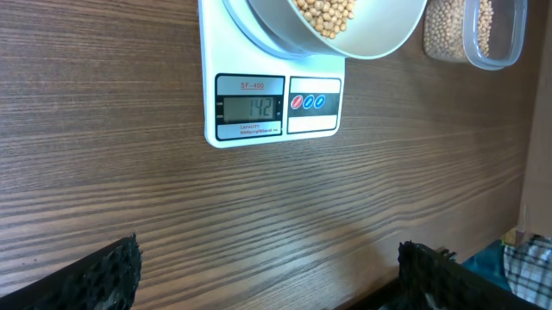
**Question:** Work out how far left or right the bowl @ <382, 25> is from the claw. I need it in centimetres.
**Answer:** Right by 9 cm

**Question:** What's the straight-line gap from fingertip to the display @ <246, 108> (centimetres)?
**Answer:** 17 cm

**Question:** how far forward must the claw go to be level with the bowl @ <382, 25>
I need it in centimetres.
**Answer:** 19 cm

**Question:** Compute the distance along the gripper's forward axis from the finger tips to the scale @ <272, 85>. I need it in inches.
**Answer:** 7 in

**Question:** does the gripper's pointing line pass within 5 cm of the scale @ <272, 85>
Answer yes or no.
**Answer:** Yes

